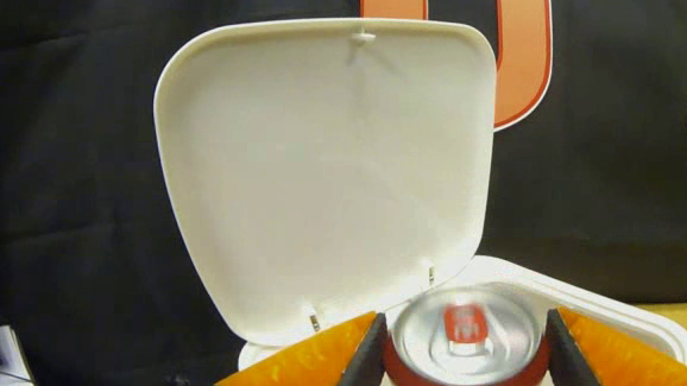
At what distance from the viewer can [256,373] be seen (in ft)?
0.34

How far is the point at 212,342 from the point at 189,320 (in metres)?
0.07

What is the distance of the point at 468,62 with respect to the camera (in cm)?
19.3

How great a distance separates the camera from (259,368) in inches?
4.22

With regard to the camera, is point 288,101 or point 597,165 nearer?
point 288,101

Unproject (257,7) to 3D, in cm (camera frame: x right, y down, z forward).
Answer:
(-17.2, -34.1, 57.1)

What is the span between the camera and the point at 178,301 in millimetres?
645

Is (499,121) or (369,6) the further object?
(369,6)

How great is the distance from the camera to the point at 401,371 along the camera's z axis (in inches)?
4.65

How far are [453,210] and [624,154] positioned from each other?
0.894ft

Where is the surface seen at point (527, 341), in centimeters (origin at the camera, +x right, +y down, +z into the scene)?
(5.6, 5.8, 10.7)

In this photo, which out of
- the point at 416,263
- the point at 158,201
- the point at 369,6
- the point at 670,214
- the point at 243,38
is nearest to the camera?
the point at 243,38

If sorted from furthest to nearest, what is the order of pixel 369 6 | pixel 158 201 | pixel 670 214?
1. pixel 158 201
2. pixel 369 6
3. pixel 670 214

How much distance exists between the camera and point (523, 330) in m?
0.11

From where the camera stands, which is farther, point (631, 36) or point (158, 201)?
point (158, 201)

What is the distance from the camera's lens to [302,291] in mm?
198

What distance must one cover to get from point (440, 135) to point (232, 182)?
4.61 inches

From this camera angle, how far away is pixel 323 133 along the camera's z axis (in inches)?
6.80

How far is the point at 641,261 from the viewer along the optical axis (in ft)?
1.23

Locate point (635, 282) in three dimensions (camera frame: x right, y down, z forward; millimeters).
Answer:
(384, 155, 396)

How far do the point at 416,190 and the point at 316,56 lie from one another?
10.3 centimetres

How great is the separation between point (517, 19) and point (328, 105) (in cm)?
33.8

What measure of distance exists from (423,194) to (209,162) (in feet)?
0.40
